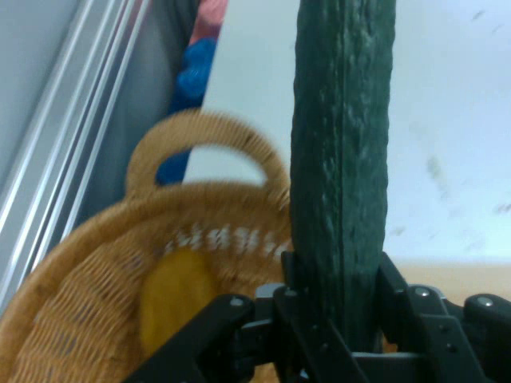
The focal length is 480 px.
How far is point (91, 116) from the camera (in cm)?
44.6
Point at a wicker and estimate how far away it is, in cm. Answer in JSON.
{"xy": [73, 320], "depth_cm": 33.8}
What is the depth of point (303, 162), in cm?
14.4
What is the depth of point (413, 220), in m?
0.382
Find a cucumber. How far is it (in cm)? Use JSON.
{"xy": [342, 159], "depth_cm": 13.8}
